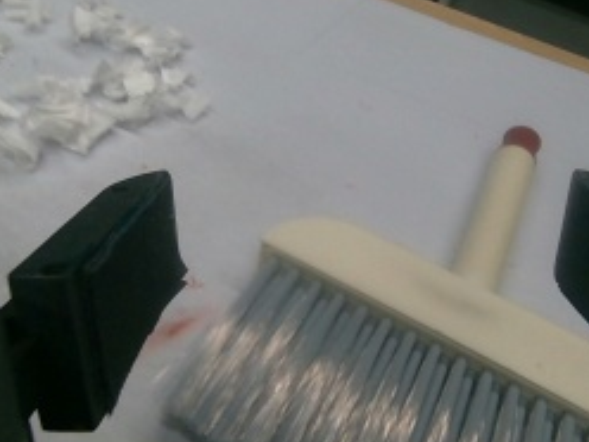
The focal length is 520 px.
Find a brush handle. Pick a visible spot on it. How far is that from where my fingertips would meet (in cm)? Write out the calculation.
Where the fingertips would meet: at (367, 215), depth ≈ 11.2 cm
Brush handle: at (483, 250), depth ≈ 23.8 cm
Forward = object depth - fingertip depth = 23.8 - 11.2 = 12.6 cm
Right of the fingertips ≈ 6.3 cm
Down from the fingertips ≈ 2.4 cm
Distance = √(forward² + right² + down²) = √(12.6² + 6.3² + 2.4²) = 14.3 cm
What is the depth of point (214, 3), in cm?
39.7
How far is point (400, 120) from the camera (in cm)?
32.6
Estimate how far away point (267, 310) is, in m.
0.188
